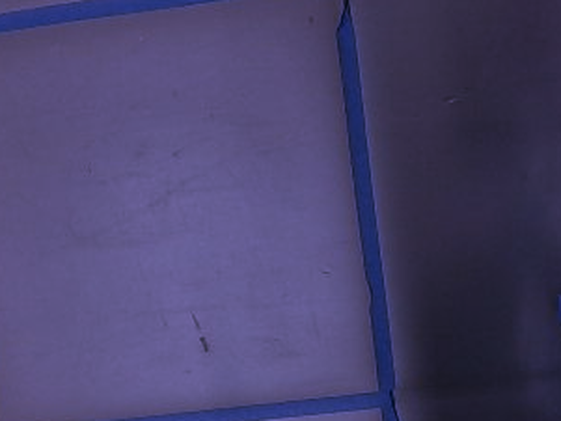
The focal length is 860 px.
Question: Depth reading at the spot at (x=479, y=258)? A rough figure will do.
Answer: 47 cm

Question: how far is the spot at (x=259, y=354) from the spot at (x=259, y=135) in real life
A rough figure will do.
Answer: 12 cm

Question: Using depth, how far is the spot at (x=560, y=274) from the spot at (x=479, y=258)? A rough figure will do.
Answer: 4 cm

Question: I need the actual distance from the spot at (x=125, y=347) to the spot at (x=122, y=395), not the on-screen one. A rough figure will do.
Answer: 3 cm

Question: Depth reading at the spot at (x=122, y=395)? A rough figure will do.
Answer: 50 cm

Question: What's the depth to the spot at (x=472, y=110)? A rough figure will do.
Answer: 45 cm

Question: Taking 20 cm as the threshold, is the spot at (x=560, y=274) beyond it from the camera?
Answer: yep

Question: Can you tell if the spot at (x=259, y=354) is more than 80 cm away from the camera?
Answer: nope

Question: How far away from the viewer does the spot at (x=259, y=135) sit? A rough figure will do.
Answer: 47 cm

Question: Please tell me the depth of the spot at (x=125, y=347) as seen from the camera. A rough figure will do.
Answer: 49 cm

